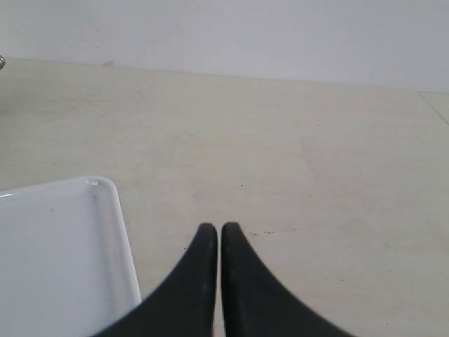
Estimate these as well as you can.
How far left or right should I steer the arm to line up with the white tray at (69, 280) in millimeters? Just the number. Use signs: + is left. 128
Depth to the white tray, please. Use millimeters. Just the number. 295
wrist cam: the white tray above or below the jaws' center line, how far
Use millimeters. Just the number. Use signs: + is down. 132
